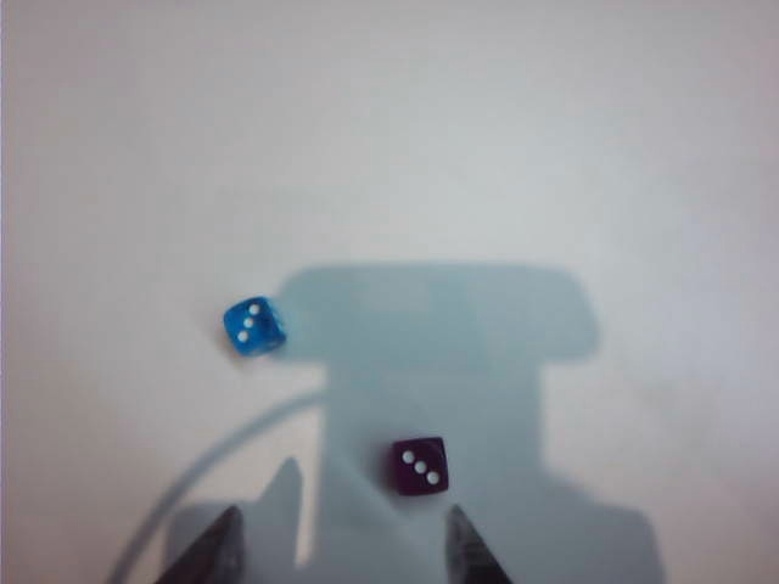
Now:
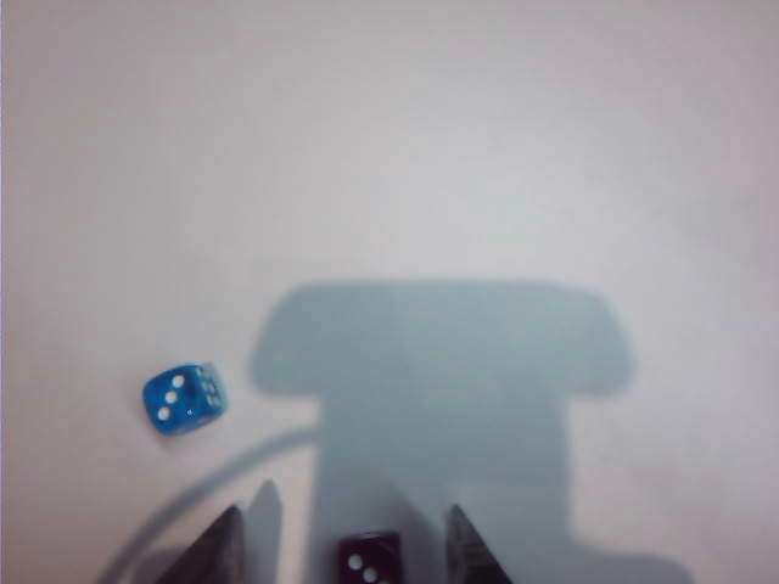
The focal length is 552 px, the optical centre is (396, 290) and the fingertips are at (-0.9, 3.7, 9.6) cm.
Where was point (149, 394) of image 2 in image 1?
[229, 318]
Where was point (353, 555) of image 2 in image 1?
[406, 451]
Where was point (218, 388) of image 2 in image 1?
[282, 320]
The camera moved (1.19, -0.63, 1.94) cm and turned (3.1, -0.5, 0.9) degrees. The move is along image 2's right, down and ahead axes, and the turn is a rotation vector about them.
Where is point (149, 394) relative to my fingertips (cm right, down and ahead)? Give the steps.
Match in image 1: (229, 318)
Lens distortion: small
Without the rotation = (229, 318) rotated by (-3.1, 0.5, -0.9) degrees = (234, 351)
Shift in x = 234 - 149 = 85 px
Pixels from centre = 234 - 396 = -162 px
Depth = (focal length · move right - pixels from centre · move ahead) / shift = (552 · 1.19 - (-162) · 1.94) / 85 = (656.88 - (-314.28)) / 85 = 971.16 / 85 = 11.4 cm
Right of the camera = (x - centre x) · depth / focal length = (149 - 396) · 11.4 / 552 = -5.1 cm
Down from the camera = (y - centre y) · depth / focal length = (394 - 290) · 11.4 / 552 = 2.1 cm
Offset = (right, down, depth) - fingertips = (-5.1, 2.1, 11.4) - (-0.9, 3.7, 9.6) = (-4.2, -1.6, 1.8) cm
Between the fingers? no
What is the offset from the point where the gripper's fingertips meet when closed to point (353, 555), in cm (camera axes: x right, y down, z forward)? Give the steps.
Match in image 1: (406, 451)
Lens distortion: small
Without the rotation = (406, 451) rotated by (-3.1, 0.5, -0.9) degrees = (414, 484)
Shift in y = 484 - 555 = -71 px
Pixels from centre = 484 - 290 = 194 px
Depth = (focal length · move down - pixels from centre · move ahead) / shift = (552 · (-0.63) - 194 · 1.94) / (-71) = (-347.76 - 376.36) / (-71) = -724.12 / (-71) = 10.2 cm
Right of the camera = (x - centre x) · depth / focal length = (353 - 396) · 10.2 / 552 = -0.8 cm
Down from the camera = (y - centre y) · depth / focal length = (555 - 290) · 10.2 / 552 = 4.9 cm
Offset = (right, down, depth) - fingertips = (-0.8, 4.9, 10.2) - (-0.9, 3.7, 9.6) = (0.1, 1.2, 0.6) cm
Between the fingers? maybe
